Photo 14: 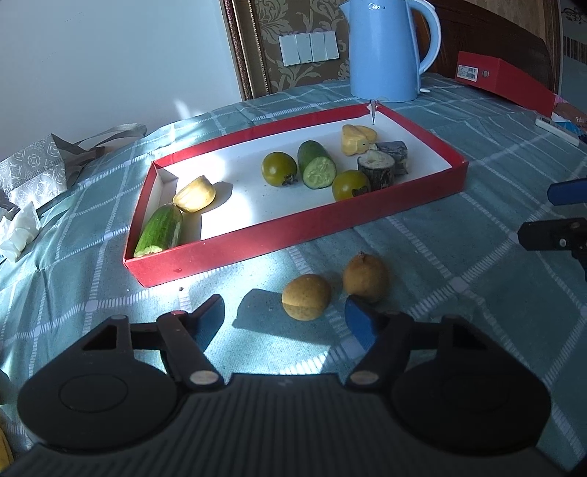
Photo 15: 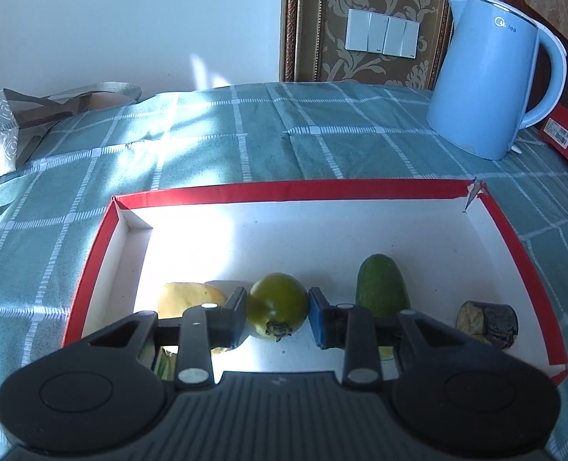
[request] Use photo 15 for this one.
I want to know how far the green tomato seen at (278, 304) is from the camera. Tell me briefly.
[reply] Looks like 13.2 cm.
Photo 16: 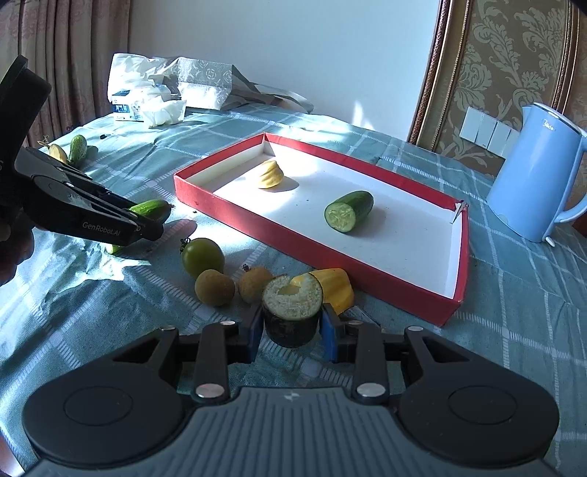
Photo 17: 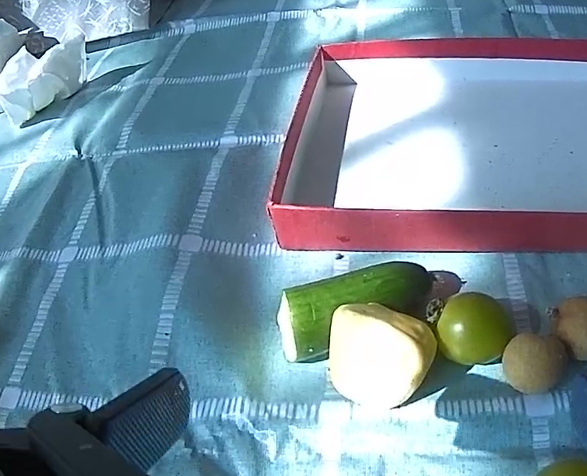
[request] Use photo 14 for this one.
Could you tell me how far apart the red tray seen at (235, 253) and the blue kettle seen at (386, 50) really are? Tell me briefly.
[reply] Roughly 47.8 cm.
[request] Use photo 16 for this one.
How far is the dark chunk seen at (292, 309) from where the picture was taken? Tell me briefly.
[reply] Depth: 13.0 cm.
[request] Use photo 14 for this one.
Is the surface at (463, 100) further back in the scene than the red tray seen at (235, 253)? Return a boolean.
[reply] True
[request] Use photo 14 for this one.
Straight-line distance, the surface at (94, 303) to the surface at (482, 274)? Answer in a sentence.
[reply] It's about 31.3 cm.
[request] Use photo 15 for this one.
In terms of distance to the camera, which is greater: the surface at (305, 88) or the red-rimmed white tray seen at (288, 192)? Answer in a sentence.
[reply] The farther one is the surface at (305, 88).
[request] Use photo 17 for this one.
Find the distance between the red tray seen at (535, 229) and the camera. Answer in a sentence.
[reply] Its depth is about 28.1 cm.
